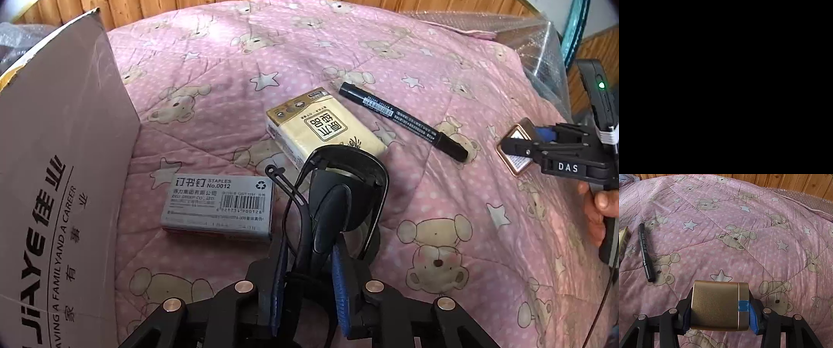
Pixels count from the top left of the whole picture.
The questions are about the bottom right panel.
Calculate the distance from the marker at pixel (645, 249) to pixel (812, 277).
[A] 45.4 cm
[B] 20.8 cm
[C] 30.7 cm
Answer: [C]
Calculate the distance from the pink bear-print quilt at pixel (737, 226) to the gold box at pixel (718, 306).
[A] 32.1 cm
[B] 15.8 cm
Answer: [B]
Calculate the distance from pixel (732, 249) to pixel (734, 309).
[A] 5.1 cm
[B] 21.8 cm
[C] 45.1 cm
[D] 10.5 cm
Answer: [D]
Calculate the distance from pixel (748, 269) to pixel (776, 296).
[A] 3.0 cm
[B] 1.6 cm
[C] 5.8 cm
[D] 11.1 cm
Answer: [C]
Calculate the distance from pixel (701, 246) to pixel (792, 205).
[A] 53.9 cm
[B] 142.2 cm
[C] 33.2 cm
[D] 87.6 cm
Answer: [C]
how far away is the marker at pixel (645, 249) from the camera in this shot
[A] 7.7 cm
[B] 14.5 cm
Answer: [B]
